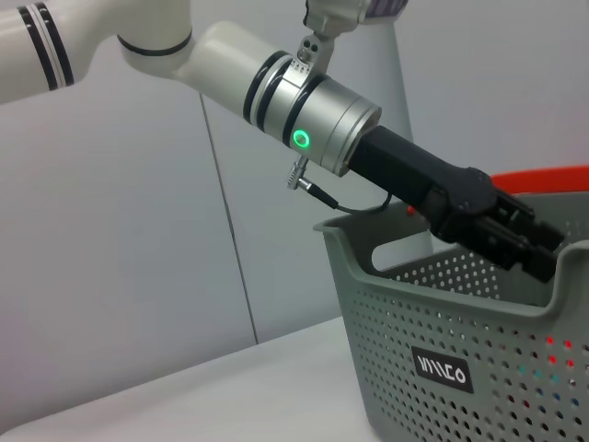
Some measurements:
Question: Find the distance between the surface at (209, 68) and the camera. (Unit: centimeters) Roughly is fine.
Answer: 48 centimeters

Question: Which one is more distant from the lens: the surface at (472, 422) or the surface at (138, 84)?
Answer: the surface at (138, 84)

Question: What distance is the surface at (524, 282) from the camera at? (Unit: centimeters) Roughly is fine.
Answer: 60 centimeters

